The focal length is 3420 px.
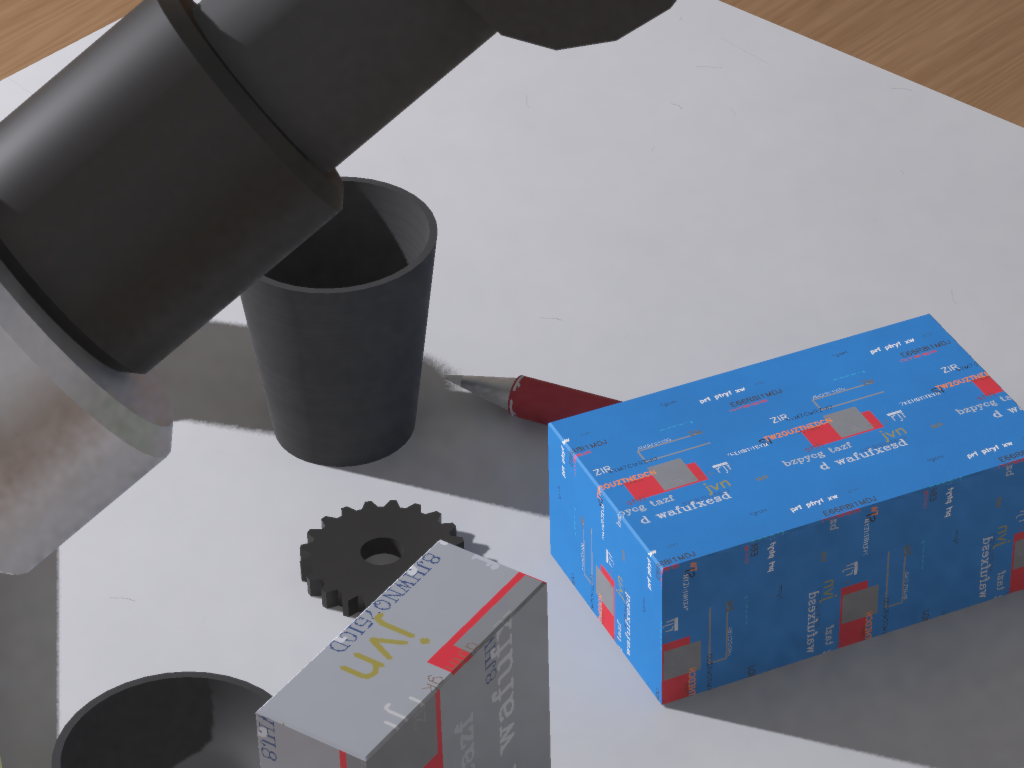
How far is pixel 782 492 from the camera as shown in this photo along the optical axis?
1.200 metres

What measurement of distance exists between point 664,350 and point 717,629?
0.684 feet

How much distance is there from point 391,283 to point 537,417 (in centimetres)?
10.0

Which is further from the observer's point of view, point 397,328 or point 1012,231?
point 1012,231

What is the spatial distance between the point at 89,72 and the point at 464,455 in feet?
2.266

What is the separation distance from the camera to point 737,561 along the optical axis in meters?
1.180

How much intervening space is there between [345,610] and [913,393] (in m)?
0.222

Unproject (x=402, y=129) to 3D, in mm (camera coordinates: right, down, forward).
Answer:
(-49, -113, 1518)

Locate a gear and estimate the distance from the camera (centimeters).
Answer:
(362, 539), 127.1 centimeters

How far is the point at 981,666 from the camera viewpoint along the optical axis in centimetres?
121.7

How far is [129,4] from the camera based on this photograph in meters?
3.223

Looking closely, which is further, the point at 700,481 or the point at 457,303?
the point at 457,303

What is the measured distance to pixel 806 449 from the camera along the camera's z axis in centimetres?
122.0

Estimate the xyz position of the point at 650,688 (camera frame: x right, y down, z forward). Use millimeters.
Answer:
(49, 108, 1210)

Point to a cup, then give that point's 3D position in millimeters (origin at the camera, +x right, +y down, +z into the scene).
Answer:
[348,336], at (-61, -18, 1273)

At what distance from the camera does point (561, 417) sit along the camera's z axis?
1326 millimetres

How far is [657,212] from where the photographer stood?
1.459 metres

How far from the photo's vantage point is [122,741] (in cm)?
118.3

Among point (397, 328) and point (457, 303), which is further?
point (457, 303)
